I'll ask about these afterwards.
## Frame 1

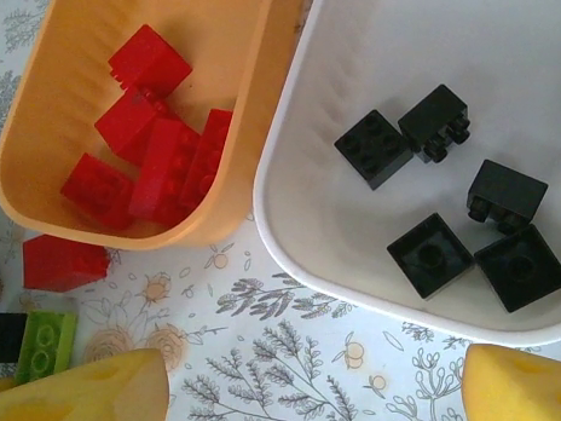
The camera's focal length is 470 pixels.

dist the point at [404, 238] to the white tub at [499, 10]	155 millimetres
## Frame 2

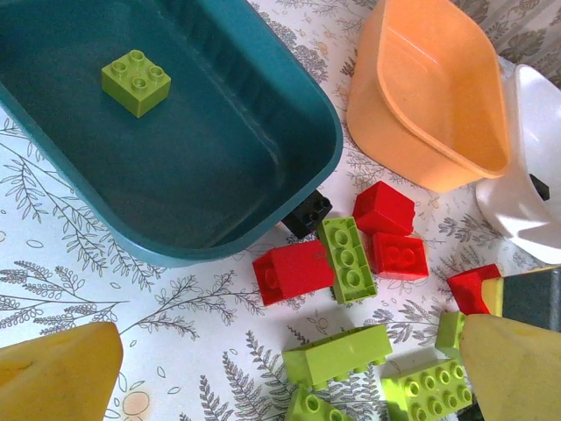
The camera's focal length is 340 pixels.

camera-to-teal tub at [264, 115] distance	270 millimetres
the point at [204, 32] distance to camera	264 millimetres
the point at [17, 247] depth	180 millimetres
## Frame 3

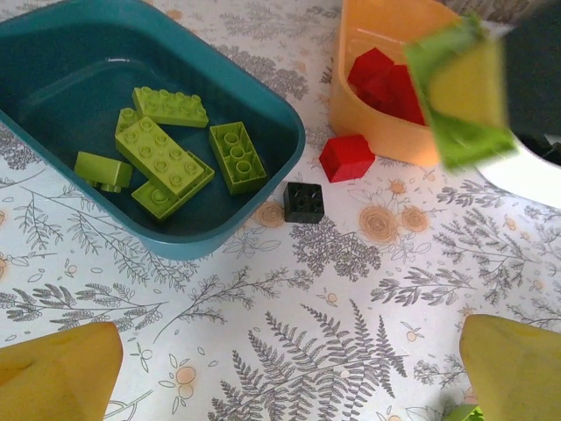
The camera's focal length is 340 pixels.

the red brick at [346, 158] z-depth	320 millimetres
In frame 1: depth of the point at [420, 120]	242 millimetres
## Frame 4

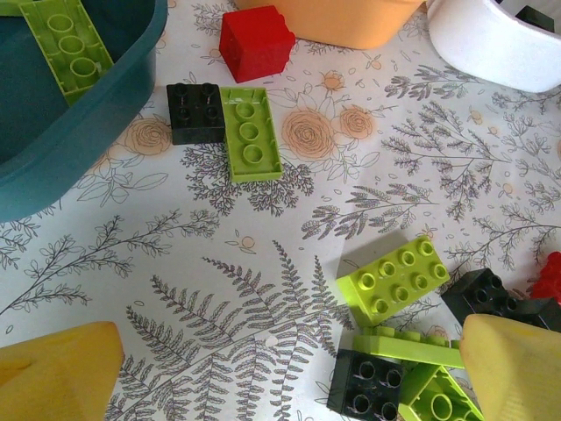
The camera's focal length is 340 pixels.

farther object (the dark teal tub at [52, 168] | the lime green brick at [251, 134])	the lime green brick
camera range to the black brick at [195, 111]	204 millimetres
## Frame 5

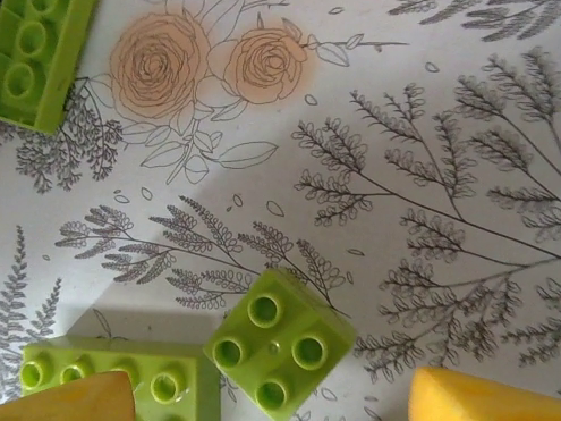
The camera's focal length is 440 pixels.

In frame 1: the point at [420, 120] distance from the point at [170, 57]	177 millimetres
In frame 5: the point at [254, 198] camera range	147 millimetres
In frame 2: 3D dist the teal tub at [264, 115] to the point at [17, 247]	183 millimetres
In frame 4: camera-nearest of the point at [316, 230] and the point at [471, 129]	the point at [316, 230]
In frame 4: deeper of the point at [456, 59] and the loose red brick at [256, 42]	the point at [456, 59]
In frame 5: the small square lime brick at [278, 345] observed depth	121 millimetres
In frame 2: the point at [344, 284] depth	252 millimetres
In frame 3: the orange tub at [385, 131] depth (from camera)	326 millimetres
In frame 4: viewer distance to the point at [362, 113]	263 millimetres
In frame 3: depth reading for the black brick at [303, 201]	297 millimetres
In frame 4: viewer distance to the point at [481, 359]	84 millimetres
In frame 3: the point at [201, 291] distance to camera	263 millimetres
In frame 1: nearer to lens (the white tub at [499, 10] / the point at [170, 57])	the white tub at [499, 10]
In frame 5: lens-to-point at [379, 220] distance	136 millimetres
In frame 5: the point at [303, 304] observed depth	120 millimetres
